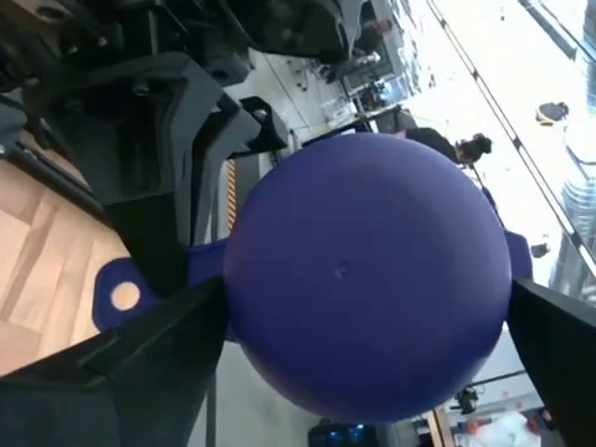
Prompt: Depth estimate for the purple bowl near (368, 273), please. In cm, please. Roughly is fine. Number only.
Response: 8

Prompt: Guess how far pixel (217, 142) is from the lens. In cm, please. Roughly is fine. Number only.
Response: 17

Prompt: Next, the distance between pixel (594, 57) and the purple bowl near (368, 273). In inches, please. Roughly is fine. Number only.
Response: 165

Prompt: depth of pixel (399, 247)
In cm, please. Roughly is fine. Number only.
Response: 8

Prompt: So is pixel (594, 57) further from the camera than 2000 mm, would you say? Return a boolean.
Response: true

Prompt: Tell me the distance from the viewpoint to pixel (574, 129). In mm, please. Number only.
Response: 3591

